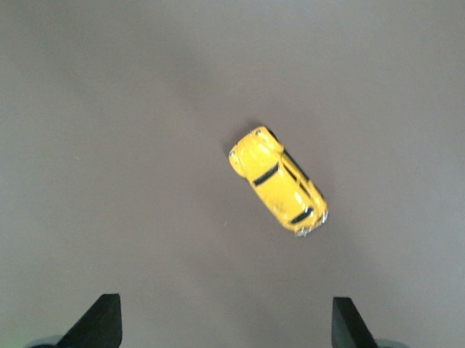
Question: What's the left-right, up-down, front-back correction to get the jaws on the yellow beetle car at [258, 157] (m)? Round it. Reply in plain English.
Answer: 0.02 m to the right, 0.06 m up and 0.16 m forward from the fingertips.

